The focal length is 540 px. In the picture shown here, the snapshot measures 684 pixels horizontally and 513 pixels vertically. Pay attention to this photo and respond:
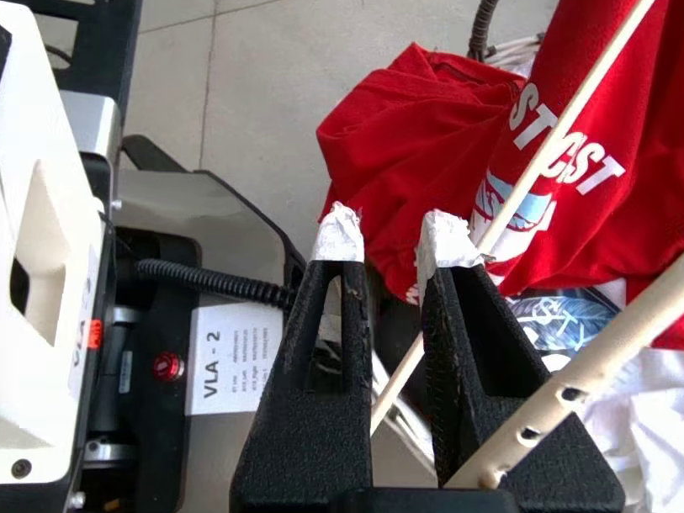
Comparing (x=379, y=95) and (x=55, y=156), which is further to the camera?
(x=379, y=95)

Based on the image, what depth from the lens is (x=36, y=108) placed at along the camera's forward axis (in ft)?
0.71

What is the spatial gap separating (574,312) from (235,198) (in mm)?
364

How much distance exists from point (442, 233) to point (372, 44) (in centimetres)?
88.5

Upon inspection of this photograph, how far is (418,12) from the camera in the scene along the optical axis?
912 mm

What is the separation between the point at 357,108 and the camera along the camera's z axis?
1.440ft

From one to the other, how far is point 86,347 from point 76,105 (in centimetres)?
18.8

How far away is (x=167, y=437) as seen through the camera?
51.2 centimetres

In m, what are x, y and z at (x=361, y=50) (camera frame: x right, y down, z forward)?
(0.033, -0.351, 0.921)

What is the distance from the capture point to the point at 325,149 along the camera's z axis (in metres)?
0.43

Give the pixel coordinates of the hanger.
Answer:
[545, 159]

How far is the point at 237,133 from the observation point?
943 millimetres

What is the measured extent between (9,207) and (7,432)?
0.13 metres

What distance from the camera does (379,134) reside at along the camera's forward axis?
0.40m

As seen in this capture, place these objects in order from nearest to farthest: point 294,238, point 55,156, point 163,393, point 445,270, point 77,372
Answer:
point 445,270
point 55,156
point 77,372
point 163,393
point 294,238

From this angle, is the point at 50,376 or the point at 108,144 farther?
the point at 108,144

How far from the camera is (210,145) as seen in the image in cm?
95.3

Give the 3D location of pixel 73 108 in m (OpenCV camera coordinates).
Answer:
(-0.208, -0.115, 0.423)
